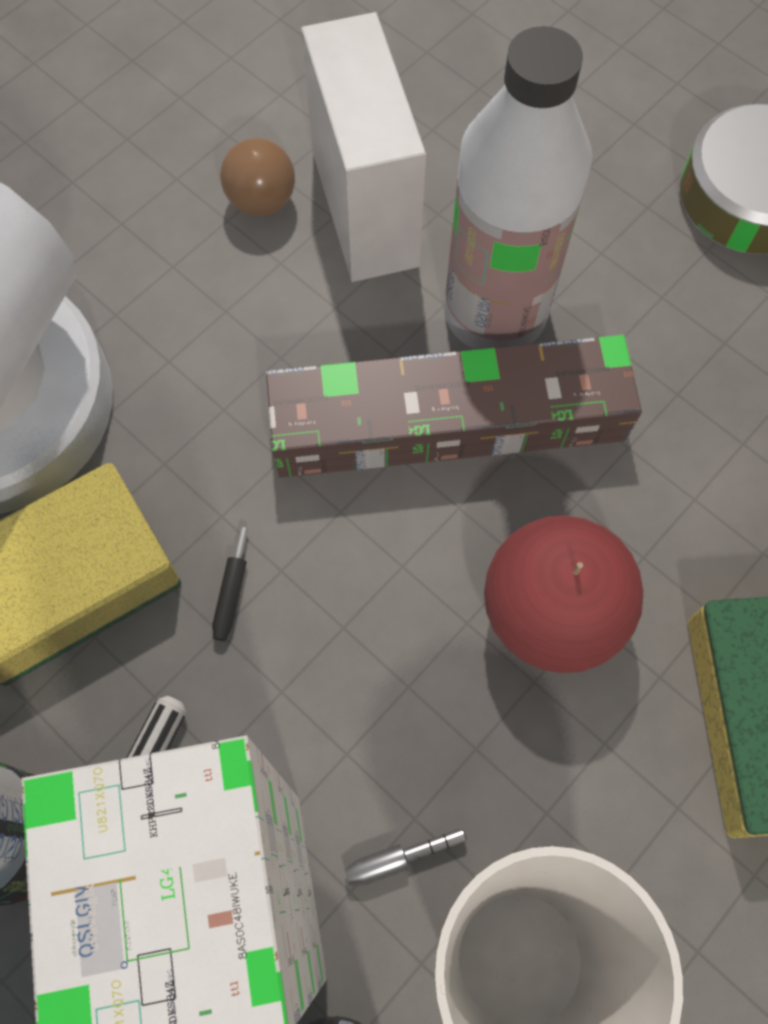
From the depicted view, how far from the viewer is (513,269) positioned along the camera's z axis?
1.596ft

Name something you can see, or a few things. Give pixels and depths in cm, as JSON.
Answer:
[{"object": "plug", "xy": [398, 858], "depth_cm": 45.6}, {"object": "ball", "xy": [257, 177], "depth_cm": 55.9}]

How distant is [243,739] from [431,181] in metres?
0.416

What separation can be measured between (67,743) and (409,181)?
32.5 cm

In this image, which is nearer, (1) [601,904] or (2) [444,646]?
(1) [601,904]

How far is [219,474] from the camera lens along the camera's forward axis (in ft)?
1.758

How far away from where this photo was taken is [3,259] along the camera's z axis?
44.0 cm

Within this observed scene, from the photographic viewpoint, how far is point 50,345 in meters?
0.524

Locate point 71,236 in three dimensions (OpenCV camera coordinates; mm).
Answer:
(-183, -161, 590)

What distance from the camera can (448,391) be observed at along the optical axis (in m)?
0.513

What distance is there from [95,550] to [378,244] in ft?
0.734

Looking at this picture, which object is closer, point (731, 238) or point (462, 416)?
point (462, 416)

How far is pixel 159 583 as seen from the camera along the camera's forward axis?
49.3 centimetres

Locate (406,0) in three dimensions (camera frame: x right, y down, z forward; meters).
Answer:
(0.015, -0.333, 0.656)

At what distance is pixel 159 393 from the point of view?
1.815ft

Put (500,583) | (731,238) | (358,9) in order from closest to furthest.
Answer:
(500,583)
(731,238)
(358,9)

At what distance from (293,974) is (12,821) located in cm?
15.0

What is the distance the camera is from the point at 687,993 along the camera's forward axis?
44.7 cm
